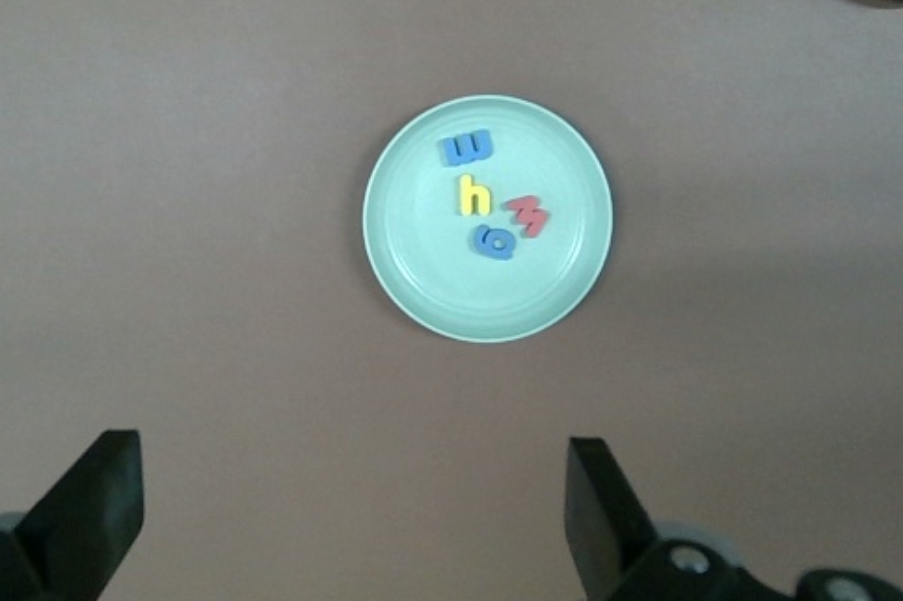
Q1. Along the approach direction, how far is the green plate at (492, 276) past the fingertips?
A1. ~43.7 centimetres.

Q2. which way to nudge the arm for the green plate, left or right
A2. Right.

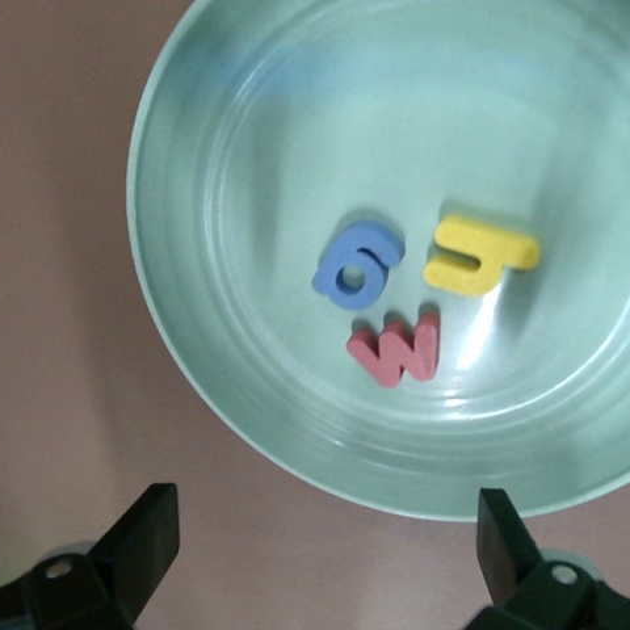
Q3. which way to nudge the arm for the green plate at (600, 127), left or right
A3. Right.

